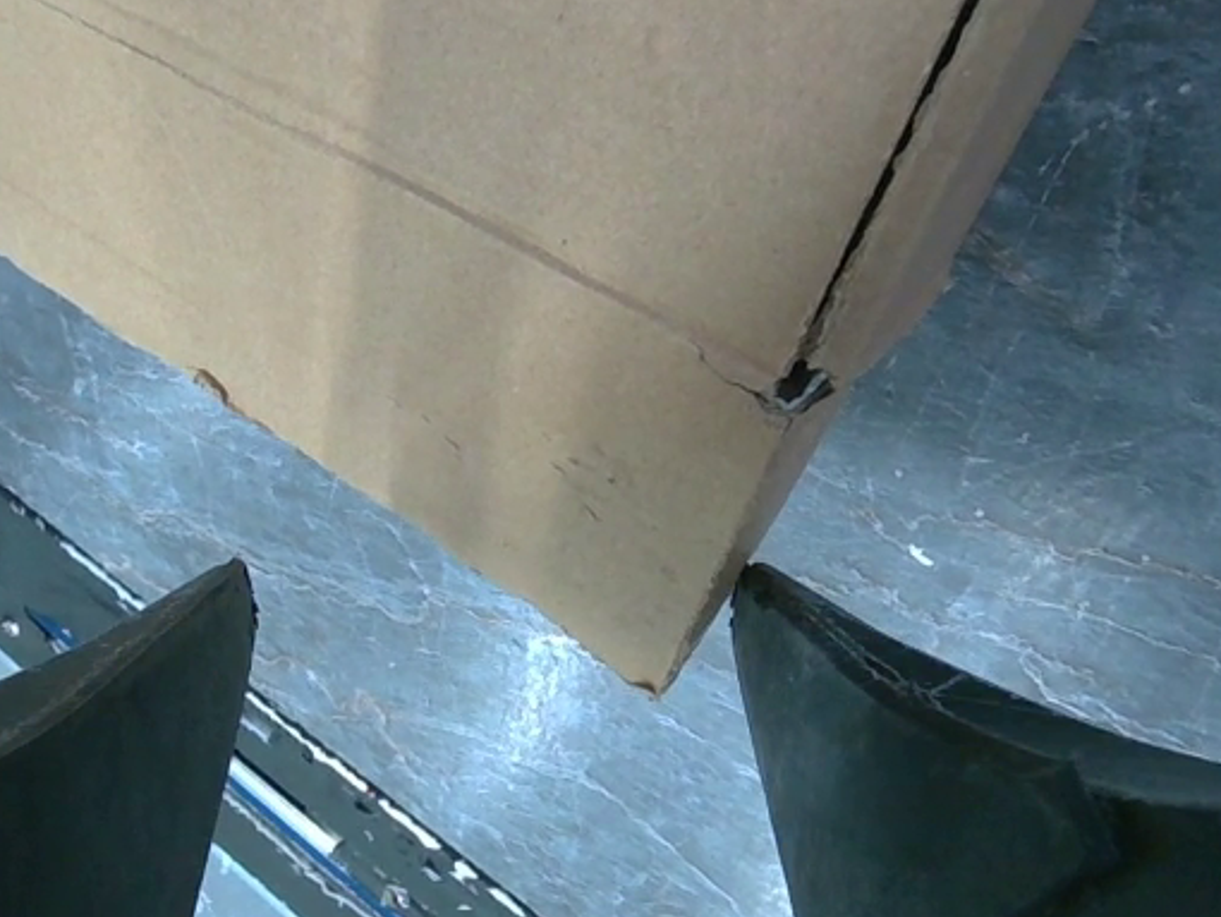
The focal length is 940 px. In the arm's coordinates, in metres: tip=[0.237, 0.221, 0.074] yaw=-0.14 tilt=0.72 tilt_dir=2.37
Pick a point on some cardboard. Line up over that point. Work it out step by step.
Cardboard: pixel (530, 204)
Where the gripper would land: (493, 583)
Gap right in the image ≈ 0.009 m
Gap up in the image ≈ 0.062 m
Image right, in the arm's axes = (cos(yaw), sin(yaw)) = (cos(-0.14), sin(-0.14)) = (0.990, -0.140)
Image up, in the arm's axes = (-sin(yaw), cos(yaw)) = (0.140, 0.990)
Move = gap right · image right + gap up · image up = 0.009 · (0.990, -0.140) + 0.062 · (0.140, 0.990) = (0.018, 0.060) m
Goal = tip + move = (0.237, 0.221) + (0.018, 0.060) = (0.255, 0.281) m
Length of the move = √(0.018² + 0.060²) = 0.063 m
Lined up already (within 0.02 m)? 0.063 ≥ 0.02, so no
